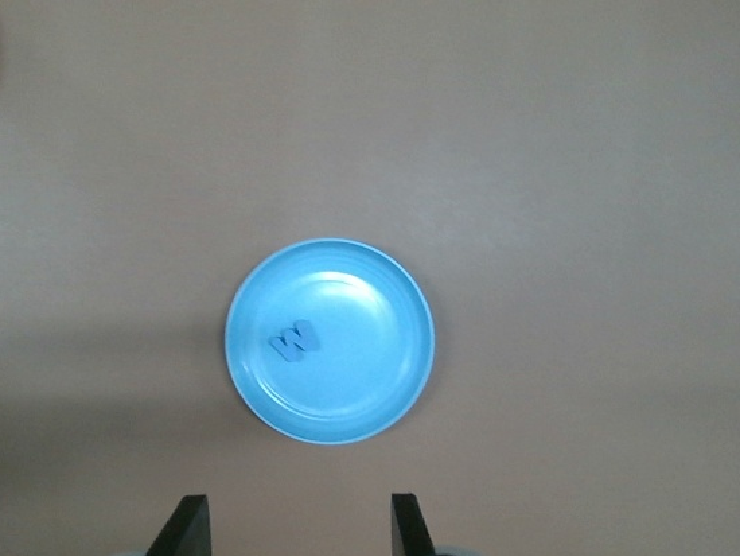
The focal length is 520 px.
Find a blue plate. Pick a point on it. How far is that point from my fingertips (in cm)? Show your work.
Where the fingertips would meet: pixel (299, 515), depth ≈ 16.4 cm
Blue plate: pixel (328, 323), depth ≈ 51.3 cm
Forward = object depth - fingertip depth = 51.3 - 16.4 = 34.9 cm
Right of the fingertips ≈ 0.6 cm
Down from the fingertips ≈ -6.1 cm
Straight-line distance = √(forward² + right² + down²) = √(34.9² + 0.6² + (-6.1)²) = 35.4 cm
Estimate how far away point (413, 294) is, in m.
0.496
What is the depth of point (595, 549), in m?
0.544
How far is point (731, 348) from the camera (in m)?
0.519
